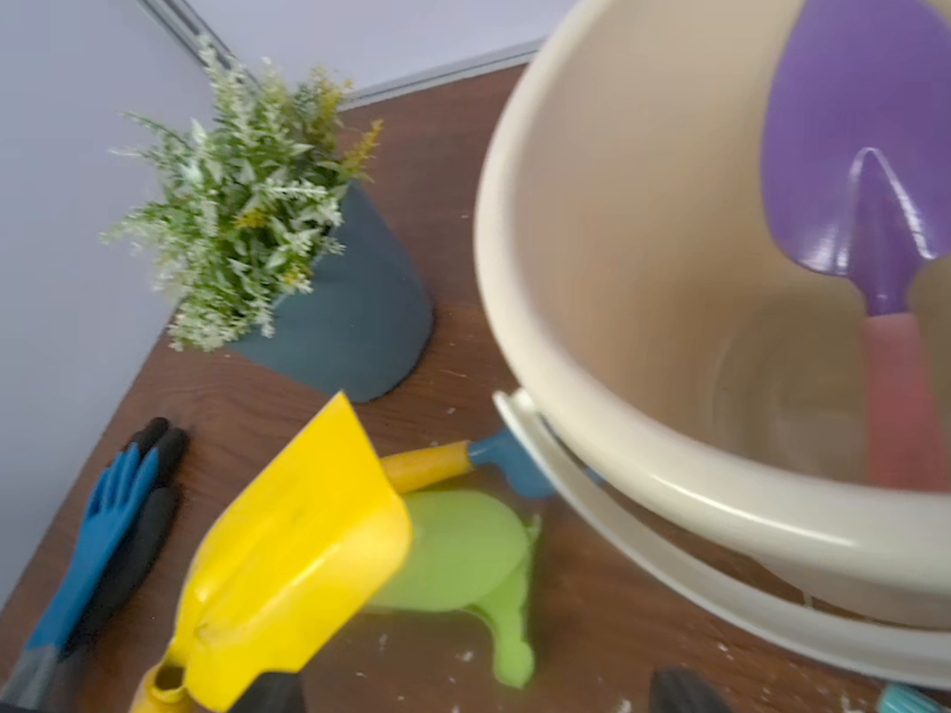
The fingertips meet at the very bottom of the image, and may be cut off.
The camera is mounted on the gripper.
Which one is the hand closer to, the yellow trowel @ (305, 546) or the purple trowel @ (879, 168)? Reply in plain English.
=> Of the yellow trowel @ (305, 546) and the purple trowel @ (879, 168), the one with less distance to the fingertips is the yellow trowel.
